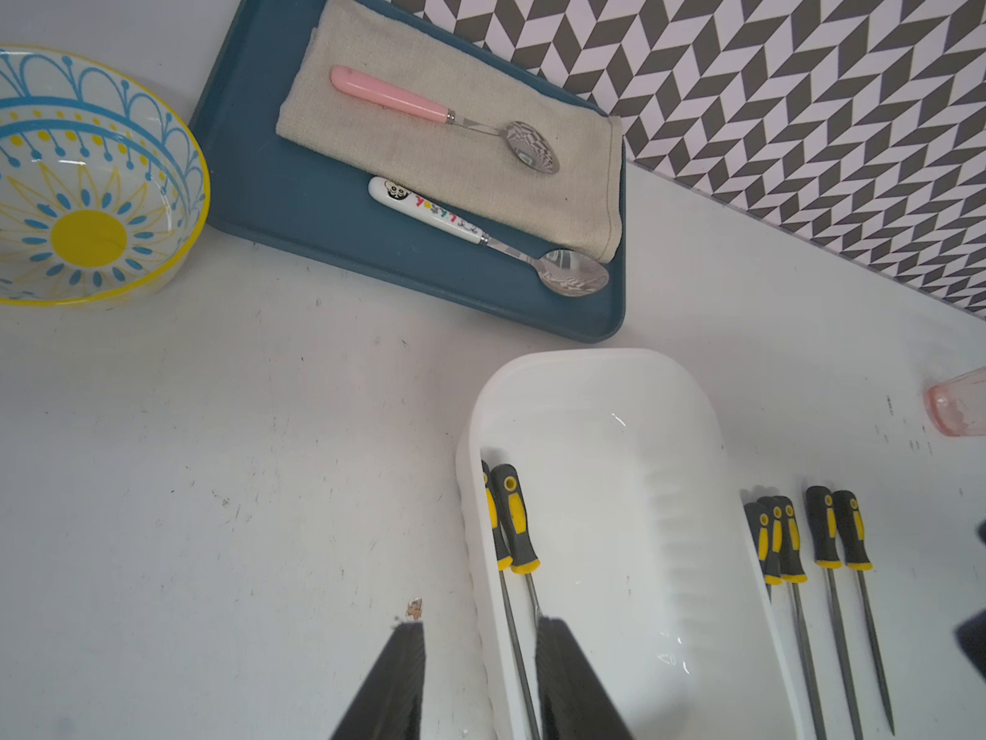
In the wrist camera view, aligning the jaws with the blue tray near (292, 198) takes a move of one hundred nine millimetres to the left and seventy millimetres up.
The distance separating the patterned bowl near (25, 176) from the fingertips is three hundred fourteen millimetres.
For the fingers to line up with the cloth near (456, 165), the hand should shift five millimetres to the right.
The fingertips would draw level with the cloth near (456, 165) after a forward move of three hundred two millimetres.
For the jaws to point directly at the cloth near (456, 165), the camera frame direction is up.
